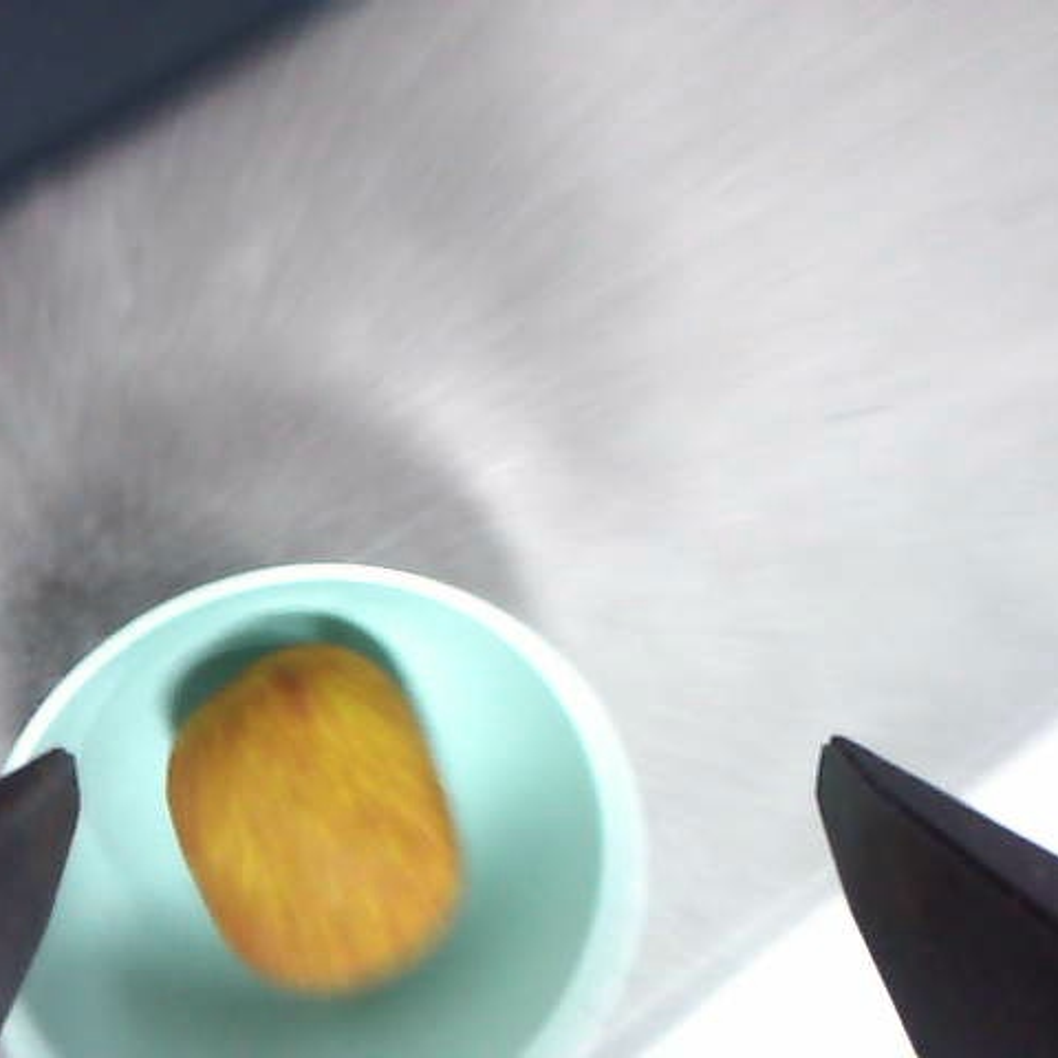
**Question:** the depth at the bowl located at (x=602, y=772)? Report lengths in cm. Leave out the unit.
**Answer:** 21.3

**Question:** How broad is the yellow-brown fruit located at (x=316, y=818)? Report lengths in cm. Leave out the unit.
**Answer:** 5.5

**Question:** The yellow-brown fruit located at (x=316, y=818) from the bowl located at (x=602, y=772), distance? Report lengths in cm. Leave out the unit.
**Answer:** 6.1

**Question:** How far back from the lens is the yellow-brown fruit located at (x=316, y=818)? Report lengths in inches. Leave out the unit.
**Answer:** 8.1

